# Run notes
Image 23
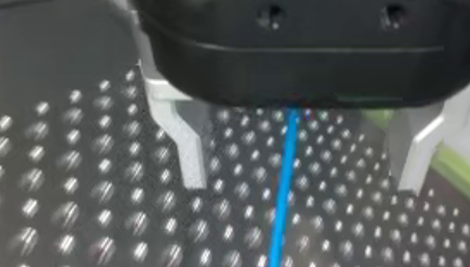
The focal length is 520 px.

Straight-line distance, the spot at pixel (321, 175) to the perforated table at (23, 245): 16.4 cm.
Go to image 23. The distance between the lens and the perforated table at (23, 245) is 18.8 cm.
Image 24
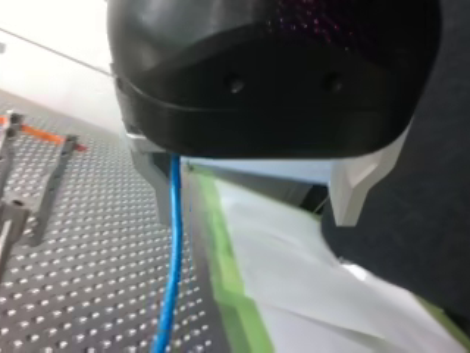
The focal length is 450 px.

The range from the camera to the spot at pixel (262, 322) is 45.8 cm.
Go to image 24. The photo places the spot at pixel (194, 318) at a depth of 41.3 cm.
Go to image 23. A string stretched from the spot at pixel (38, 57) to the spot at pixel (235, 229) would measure 12.5 cm.
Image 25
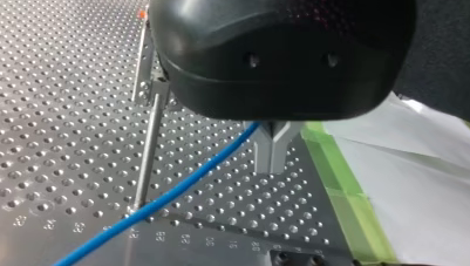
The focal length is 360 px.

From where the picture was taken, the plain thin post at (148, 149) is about 25.8 cm away.
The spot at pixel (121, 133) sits 37.3 cm from the camera.
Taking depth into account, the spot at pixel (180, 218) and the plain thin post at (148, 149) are 7.6 cm apart.
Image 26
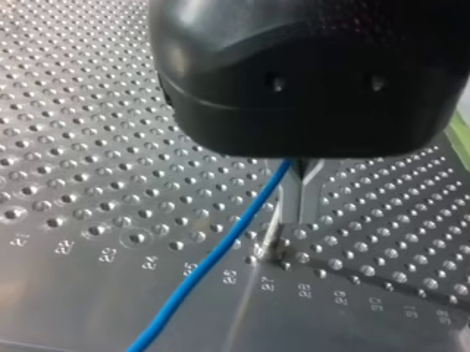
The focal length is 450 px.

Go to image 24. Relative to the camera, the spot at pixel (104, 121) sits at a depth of 131.7 cm.
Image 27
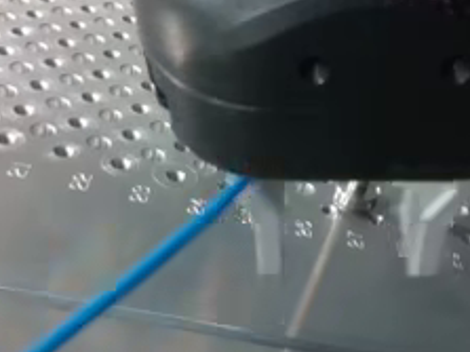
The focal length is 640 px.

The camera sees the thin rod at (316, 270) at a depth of 21.6 cm.
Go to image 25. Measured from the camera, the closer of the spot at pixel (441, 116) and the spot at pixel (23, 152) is the spot at pixel (23, 152).
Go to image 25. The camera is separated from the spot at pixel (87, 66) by 46.8 cm.
